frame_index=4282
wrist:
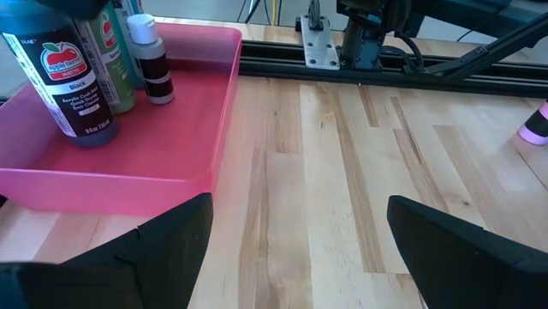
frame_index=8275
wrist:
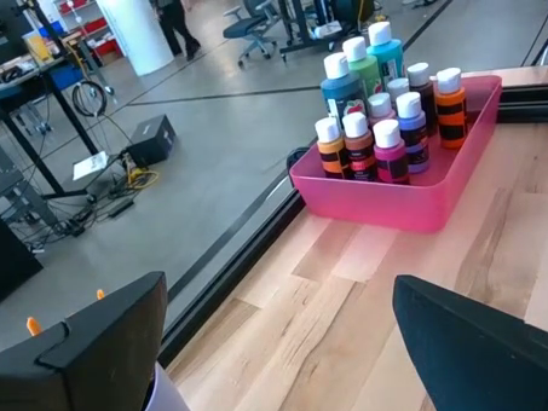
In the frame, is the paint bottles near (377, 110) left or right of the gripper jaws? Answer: right
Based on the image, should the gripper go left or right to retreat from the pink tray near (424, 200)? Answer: left
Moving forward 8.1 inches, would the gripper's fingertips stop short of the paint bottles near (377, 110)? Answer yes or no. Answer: yes
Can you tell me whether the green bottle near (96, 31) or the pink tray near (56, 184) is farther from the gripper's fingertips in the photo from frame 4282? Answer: the green bottle
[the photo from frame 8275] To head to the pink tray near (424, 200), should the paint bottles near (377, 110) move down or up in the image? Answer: down
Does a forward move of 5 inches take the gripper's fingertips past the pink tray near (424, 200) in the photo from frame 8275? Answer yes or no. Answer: no
